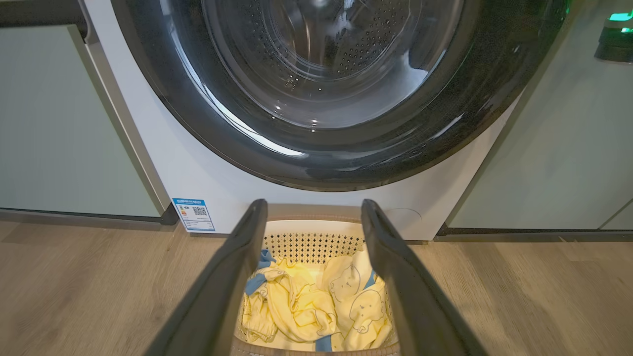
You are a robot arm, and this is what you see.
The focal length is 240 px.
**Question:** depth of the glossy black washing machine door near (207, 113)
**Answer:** 0.338 m

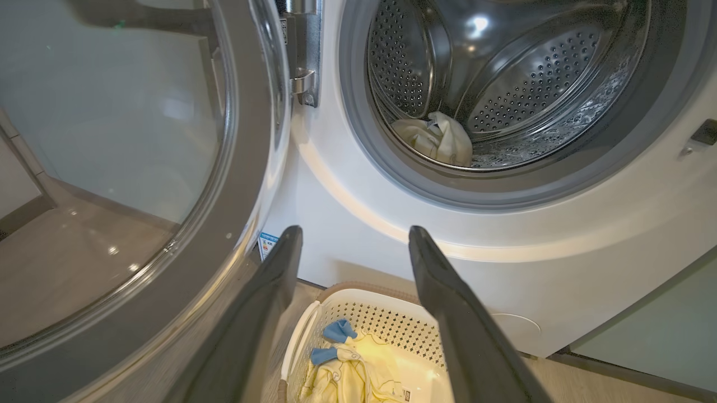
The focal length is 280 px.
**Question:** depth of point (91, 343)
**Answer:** 0.154 m

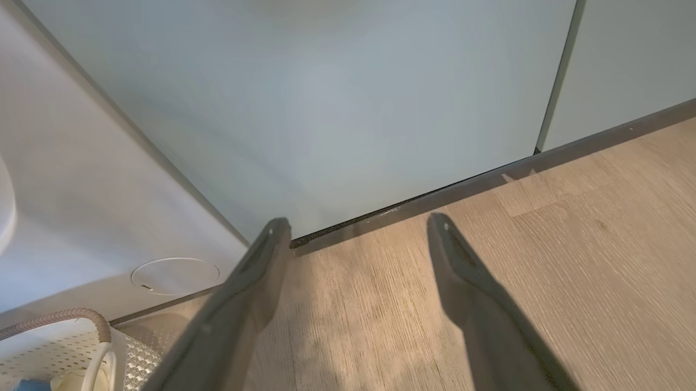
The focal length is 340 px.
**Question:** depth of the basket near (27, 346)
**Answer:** 0.443 m

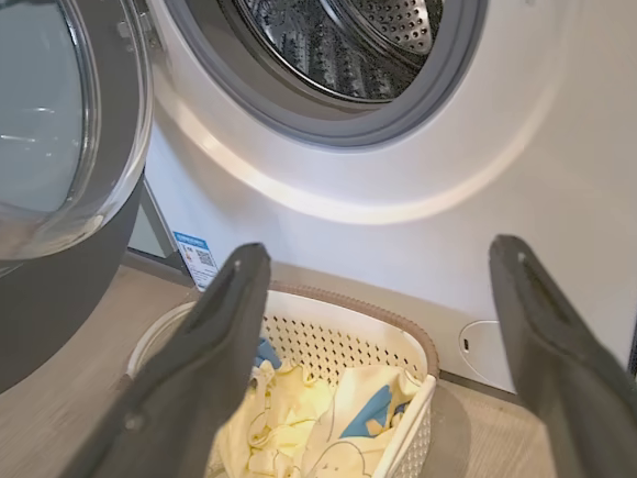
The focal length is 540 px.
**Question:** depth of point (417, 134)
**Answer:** 0.462 m

